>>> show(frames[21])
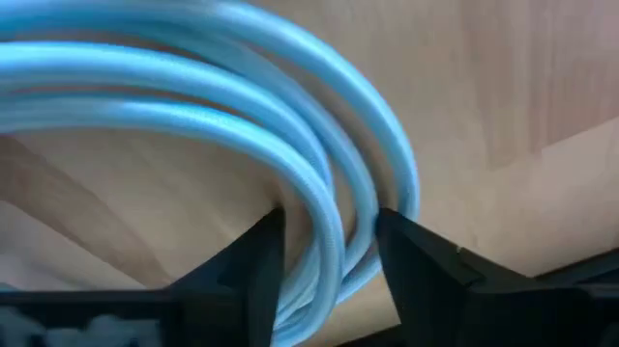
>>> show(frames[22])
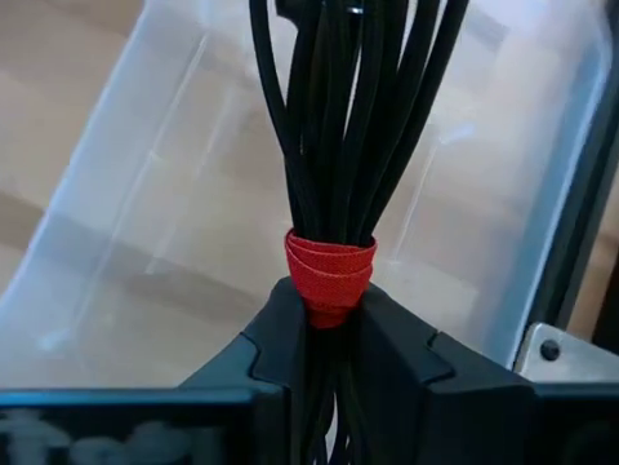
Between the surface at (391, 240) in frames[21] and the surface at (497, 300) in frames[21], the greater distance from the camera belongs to the surface at (391, 240) in frames[21].
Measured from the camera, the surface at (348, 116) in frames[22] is 89 mm away.
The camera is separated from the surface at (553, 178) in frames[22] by 221 mm.
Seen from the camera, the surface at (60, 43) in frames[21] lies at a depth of 63 mm.
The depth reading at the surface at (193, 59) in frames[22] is 183 mm.
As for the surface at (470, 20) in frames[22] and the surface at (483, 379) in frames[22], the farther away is the surface at (470, 20) in frames[22].
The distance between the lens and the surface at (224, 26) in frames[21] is 68 mm.
